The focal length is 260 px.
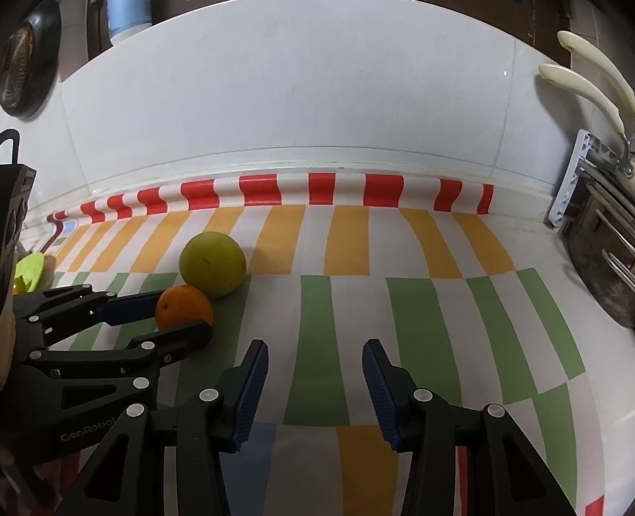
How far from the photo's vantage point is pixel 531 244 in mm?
238

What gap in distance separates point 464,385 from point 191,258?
199 millimetres

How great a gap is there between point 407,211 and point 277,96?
7.40 inches

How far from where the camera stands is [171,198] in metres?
0.276

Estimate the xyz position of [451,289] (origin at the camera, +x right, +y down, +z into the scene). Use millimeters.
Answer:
(110, 24, 191)

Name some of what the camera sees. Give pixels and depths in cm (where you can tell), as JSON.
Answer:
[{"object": "dark strainer", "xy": [22, 63]}, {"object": "white tiled wall", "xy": [291, 105], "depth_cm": 23.4}, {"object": "yellow-green fruit", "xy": [213, 262], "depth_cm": 16.3}, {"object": "lime-green plate", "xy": [32, 269]}]

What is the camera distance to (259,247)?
232 millimetres

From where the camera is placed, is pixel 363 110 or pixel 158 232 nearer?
pixel 363 110

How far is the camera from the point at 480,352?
0.145 metres

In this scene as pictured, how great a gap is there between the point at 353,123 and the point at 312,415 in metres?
0.262

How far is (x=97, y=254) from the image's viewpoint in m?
0.236

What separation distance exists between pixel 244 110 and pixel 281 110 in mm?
40

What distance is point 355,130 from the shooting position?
25.1cm

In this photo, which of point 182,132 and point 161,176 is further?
point 161,176

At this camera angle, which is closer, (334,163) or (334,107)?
(334,107)

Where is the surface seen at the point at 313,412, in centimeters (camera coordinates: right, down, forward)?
(-0.2, 8.5, 12.5)

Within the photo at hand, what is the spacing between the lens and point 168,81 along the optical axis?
7.95 inches

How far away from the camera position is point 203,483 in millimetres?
37
